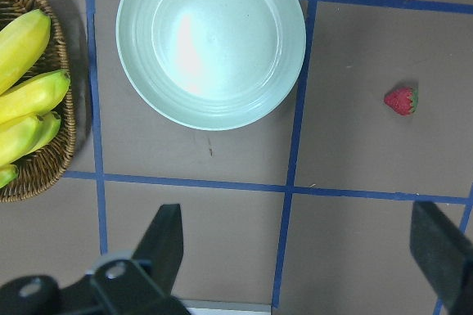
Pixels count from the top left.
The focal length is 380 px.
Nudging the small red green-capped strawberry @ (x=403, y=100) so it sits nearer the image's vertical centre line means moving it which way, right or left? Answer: left
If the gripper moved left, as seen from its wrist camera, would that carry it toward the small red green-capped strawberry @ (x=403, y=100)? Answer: no
